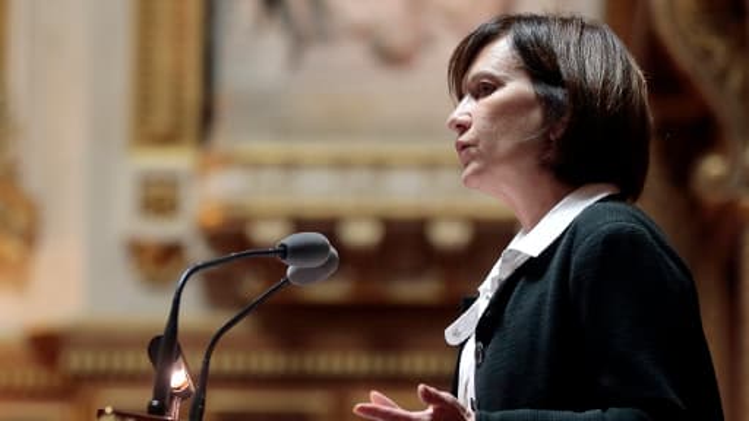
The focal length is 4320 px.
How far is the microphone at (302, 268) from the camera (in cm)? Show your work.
Edge pixels: (147, 409), (335, 248)
Actual span across the line of sight ≈ 30.6 cm
Apparent span = √((335 − 147)² + (409 − 248)²) = 248 px
Distance = focal length × actual span / apparent span = 4320 × 30.6 / 248 = 533.0 cm
